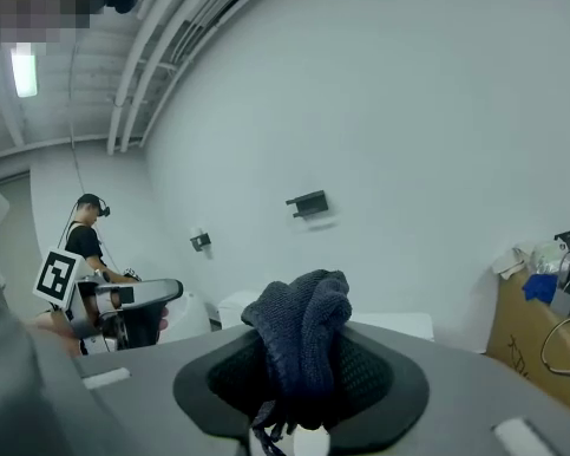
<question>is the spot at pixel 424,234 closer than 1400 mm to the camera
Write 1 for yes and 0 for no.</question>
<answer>1</answer>
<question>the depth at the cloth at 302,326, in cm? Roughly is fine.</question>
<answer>9 cm.</answer>
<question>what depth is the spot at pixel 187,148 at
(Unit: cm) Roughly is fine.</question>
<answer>143 cm.</answer>
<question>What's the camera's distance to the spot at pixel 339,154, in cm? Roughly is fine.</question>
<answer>74 cm.</answer>
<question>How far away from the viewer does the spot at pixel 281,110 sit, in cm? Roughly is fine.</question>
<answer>84 cm.</answer>
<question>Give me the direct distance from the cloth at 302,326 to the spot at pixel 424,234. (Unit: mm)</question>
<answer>766 mm.</answer>
